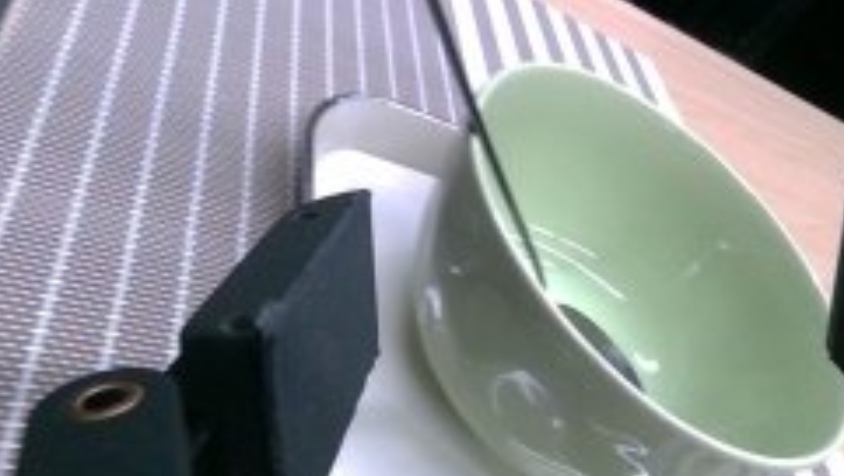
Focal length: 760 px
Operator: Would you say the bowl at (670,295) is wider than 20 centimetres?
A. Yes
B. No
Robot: B. No
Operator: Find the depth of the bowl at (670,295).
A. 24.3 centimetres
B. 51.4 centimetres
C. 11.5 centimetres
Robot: A. 24.3 centimetres
